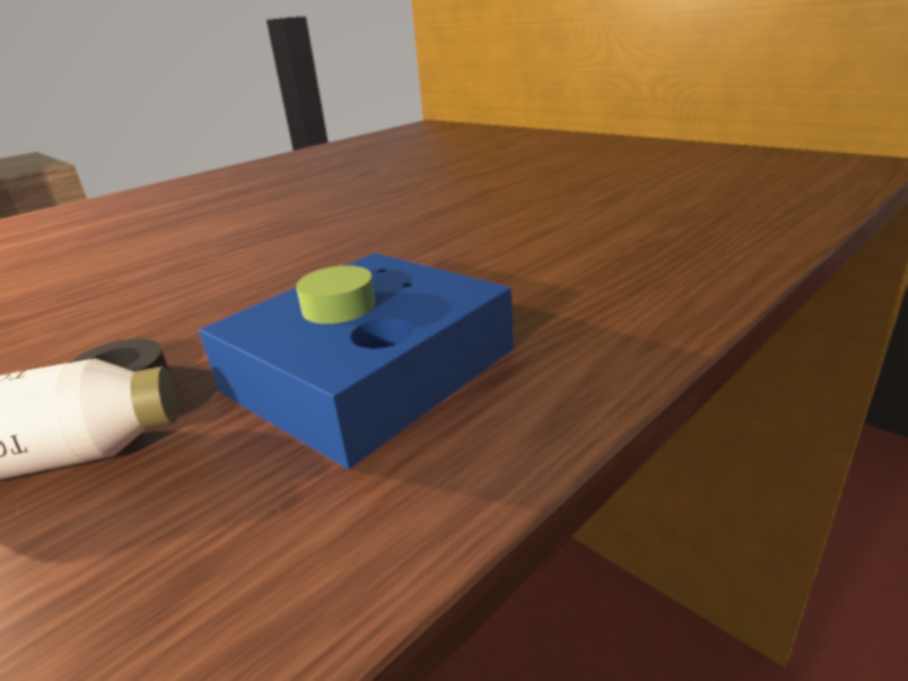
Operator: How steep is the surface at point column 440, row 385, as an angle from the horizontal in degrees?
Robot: 90 degrees
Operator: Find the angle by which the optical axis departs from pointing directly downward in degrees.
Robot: 61 degrees
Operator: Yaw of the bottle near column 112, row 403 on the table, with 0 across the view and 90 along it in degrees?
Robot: 14 degrees
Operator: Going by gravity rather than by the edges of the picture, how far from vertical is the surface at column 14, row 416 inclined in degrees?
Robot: 38 degrees
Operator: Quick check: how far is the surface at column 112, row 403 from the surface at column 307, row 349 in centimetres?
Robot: 9.5 cm
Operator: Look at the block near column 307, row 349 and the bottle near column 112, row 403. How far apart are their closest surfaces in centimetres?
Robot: 2.5 cm
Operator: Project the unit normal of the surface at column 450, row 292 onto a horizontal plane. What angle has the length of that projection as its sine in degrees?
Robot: 0 degrees
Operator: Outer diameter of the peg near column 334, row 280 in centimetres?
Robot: 4.3 cm
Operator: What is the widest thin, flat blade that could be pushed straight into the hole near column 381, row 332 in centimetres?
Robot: 3.4 cm
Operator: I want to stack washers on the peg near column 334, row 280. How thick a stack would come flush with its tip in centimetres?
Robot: 1.7 cm
